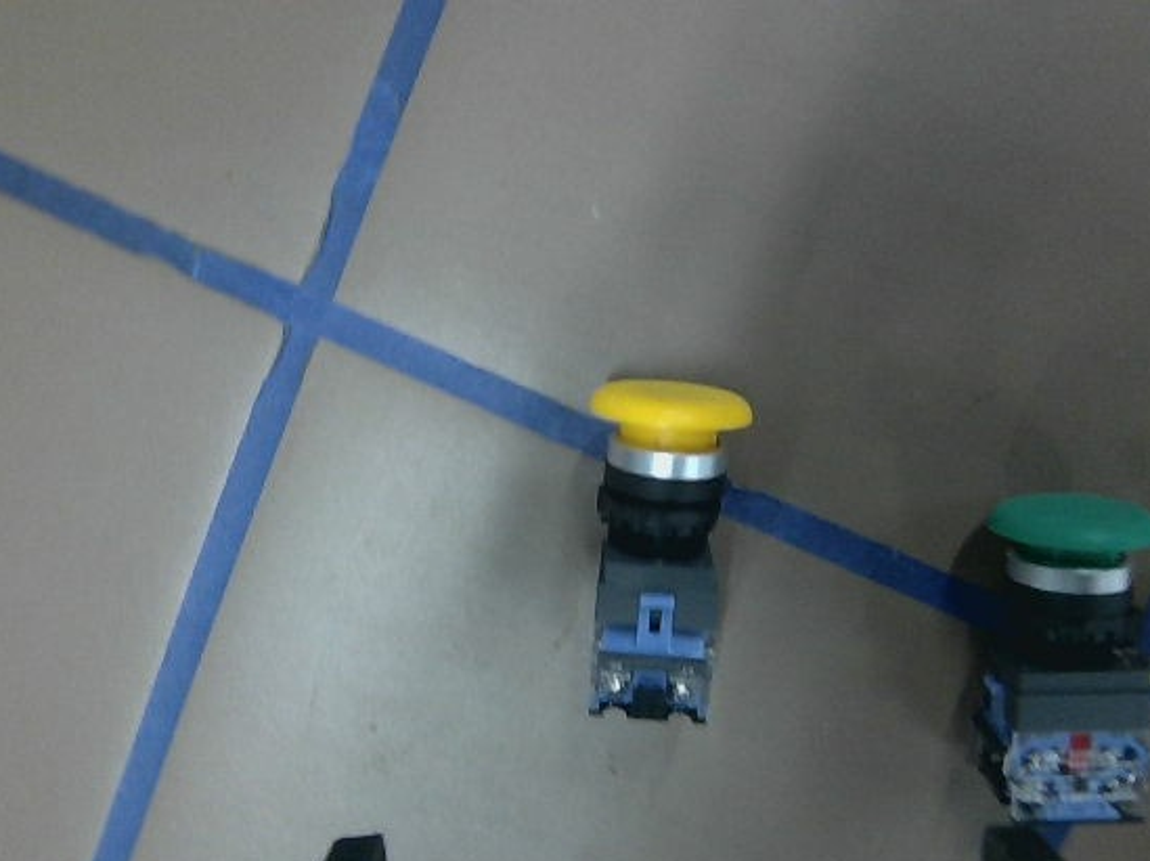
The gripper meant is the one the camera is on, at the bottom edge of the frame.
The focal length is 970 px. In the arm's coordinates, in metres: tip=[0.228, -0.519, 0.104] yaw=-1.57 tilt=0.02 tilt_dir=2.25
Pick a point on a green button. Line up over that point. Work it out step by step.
Green button: at (1058, 528)
Where the gripper would land: (658, 703)
Gap right in the image ≈ 0.094 m
Gap up in the image ≈ 0.041 m
Image right, in the arm's axes = (cos(yaw), sin(yaw)) = (cos(-1.57), sin(-1.57)) = (0.001, -1.000)
Image up, in the arm's axes = (-sin(yaw), cos(yaw)) = (1.000, 0.001)
Move = gap right * image right + gap up * image up = 0.094 * (0.001, -1.000) + 0.041 * (1.000, 0.001) = (0.041, -0.094) m
New position = tip + move = (0.228, -0.519) + (0.041, -0.094) = (0.269, -0.613) m
Distance to move = sqrt(0.041^2 + (-0.094)^2) = 0.103 m
Lined up before the move (within 0.02 m)? 0.103 >= 0.02, so no
